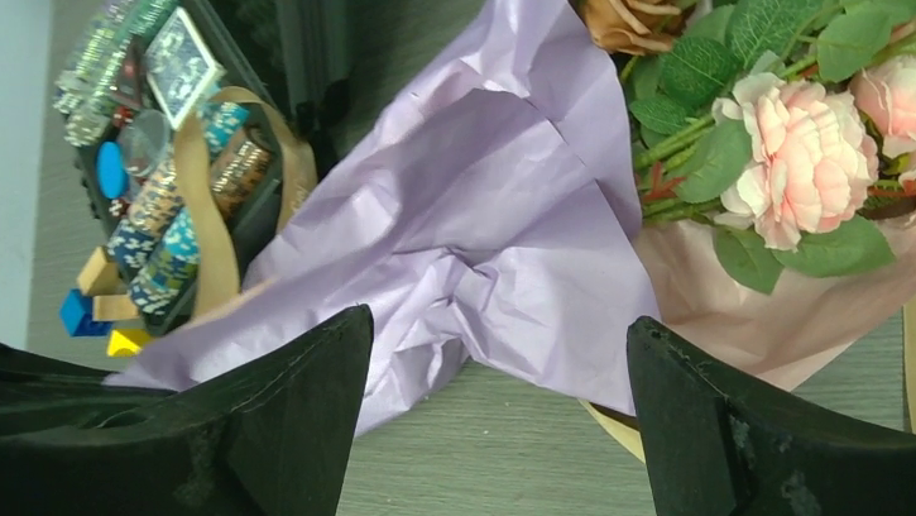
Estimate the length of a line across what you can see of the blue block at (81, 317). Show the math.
Real span ≈ 4.7 cm
Opposite edges: (65, 299), (96, 335)
Apparent span = √((96 - 65)² + (335 - 299)²) = 48 px
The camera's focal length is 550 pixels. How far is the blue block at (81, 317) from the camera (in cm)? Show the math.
Distance = focal length × real span / apparent span = 550 × 4.7 / 48 = 53.9 cm
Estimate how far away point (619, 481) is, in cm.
30.1
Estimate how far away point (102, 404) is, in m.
0.275
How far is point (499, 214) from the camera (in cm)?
30.4
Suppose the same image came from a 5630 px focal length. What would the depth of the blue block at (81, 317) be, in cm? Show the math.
Distance = focal length × real span / apparent span = 5630 × 4.7 / 48 = 551.3 cm
